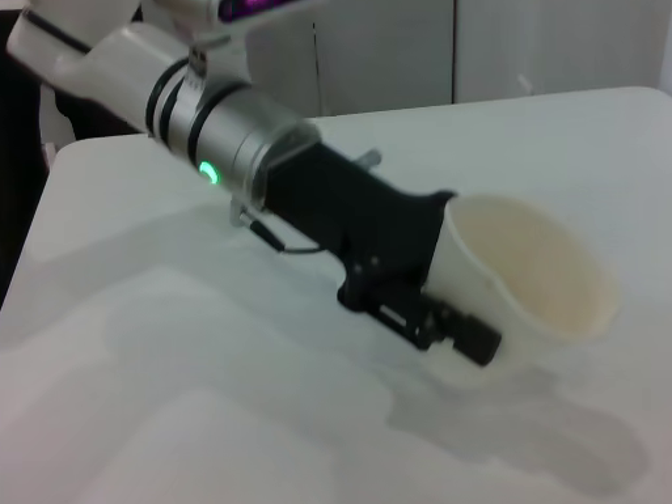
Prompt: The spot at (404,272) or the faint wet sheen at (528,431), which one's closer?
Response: the spot at (404,272)

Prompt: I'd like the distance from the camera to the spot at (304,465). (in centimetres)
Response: 42.2cm

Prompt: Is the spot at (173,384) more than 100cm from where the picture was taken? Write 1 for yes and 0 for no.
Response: 0

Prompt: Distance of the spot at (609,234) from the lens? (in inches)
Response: 23.4in

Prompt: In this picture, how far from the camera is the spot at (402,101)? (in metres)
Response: 1.809m

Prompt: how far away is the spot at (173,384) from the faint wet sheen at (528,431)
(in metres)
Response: 0.207m

